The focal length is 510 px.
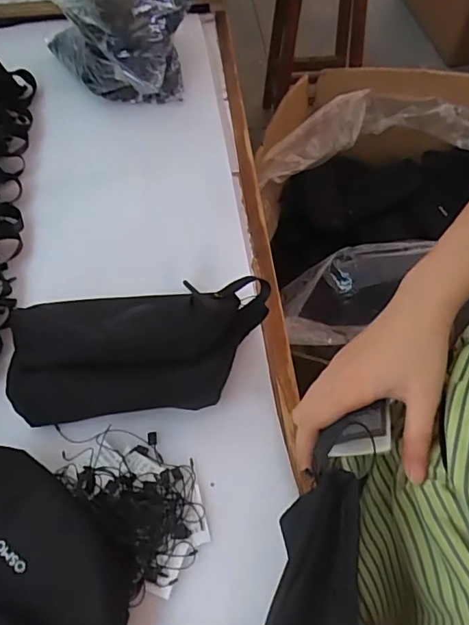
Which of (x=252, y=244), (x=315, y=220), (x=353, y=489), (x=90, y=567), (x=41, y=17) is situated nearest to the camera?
(x=353, y=489)

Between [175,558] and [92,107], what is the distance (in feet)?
1.638

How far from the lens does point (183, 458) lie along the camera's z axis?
402mm

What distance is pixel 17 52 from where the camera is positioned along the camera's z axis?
638 mm

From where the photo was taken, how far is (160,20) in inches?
22.84

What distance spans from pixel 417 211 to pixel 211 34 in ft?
1.869

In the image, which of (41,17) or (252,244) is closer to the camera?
(252,244)

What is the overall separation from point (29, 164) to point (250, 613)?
1.666 ft

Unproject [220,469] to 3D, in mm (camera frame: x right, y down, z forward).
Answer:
(-11, 124, 397)

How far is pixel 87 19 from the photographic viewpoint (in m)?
0.552

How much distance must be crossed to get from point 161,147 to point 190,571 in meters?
0.433

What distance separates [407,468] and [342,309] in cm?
31.2

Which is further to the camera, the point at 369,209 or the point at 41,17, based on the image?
the point at 369,209

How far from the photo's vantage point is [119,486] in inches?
14.80

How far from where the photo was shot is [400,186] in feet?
3.469

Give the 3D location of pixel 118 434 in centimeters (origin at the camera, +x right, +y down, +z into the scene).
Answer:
(-9.3, 9.8, 40.8)

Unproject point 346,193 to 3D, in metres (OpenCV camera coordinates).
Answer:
(0.227, -0.242, 1.025)

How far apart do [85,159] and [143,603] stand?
43.6cm

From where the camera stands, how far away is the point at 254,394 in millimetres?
434

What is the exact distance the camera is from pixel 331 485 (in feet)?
0.939

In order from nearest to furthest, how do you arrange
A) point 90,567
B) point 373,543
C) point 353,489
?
point 353,489
point 90,567
point 373,543

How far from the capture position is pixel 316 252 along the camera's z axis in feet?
3.411
